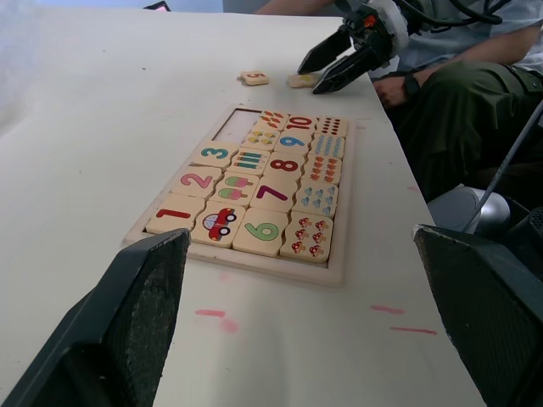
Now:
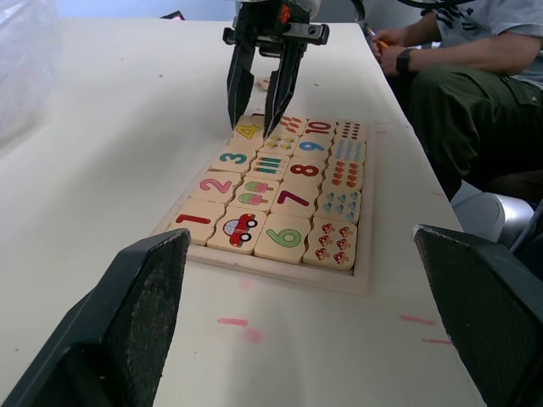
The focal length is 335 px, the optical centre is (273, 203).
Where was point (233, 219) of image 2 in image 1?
[213, 213]
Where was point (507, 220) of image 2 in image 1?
[483, 213]
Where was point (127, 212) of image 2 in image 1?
[108, 207]
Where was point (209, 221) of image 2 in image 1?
[189, 216]
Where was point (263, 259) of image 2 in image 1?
[241, 252]
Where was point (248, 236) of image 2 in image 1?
[227, 230]
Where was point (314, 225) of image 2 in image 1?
[291, 219]
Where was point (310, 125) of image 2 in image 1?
[291, 120]
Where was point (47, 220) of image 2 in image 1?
[27, 215]
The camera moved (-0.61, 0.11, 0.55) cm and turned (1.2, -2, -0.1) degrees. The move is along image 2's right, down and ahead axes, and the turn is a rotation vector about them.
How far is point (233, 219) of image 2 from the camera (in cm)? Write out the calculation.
Match in image 1: (213, 213)
Lens distortion: small
With the camera's turn undone = (213, 213) rotated by (-1.2, 2, 0.1) degrees = (225, 220)
Disparity in x = 225 - 233 = -8 px, too small to triangulate
Depth ≈ 21.4 cm
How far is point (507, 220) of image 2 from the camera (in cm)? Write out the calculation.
Match in image 1: (483, 213)
Lens distortion: small
With the camera's turn undone = (483, 213) rotated by (-1.2, 2, 0.1) degrees = (500, 221)
Disparity in x = 500 - 507 = -7 px, too small to triangulate
Depth ≈ 37.9 cm
